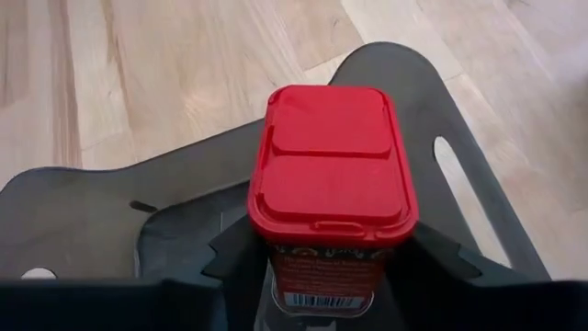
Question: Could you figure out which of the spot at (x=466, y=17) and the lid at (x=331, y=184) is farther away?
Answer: The spot at (x=466, y=17)

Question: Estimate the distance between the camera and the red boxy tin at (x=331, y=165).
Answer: ~8.2 cm

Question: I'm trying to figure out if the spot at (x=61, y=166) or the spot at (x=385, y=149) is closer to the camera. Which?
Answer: The spot at (x=385, y=149)

